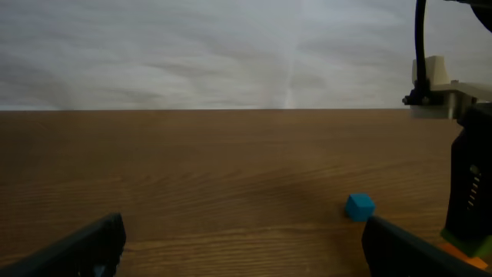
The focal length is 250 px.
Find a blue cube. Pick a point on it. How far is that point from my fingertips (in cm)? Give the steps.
Where the fingertips would meet: pixel (241, 231), depth ≈ 9.6 cm
Blue cube: pixel (359, 207), depth ≈ 33.0 cm
Forward = object depth − fingertip depth = 33.0 − 9.6 = 23.4 cm
Right of the fingertips ≈ 15.8 cm
Down from the fingertips ≈ 5.5 cm
Distance = √(forward² + right² + down²) = √(23.4² + 15.8² + 5.5²) = 28.8 cm
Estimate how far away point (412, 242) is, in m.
0.073
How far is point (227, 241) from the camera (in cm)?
29.8
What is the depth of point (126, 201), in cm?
34.3
